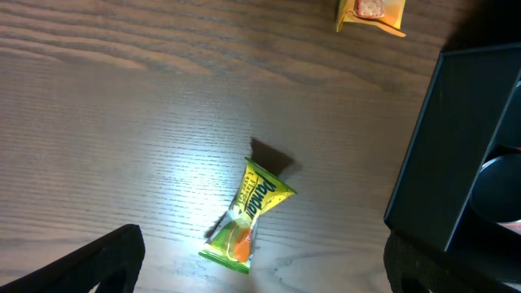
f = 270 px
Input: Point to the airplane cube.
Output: airplane cube not found
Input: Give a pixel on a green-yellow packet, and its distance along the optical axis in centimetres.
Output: (248, 216), 25 cm
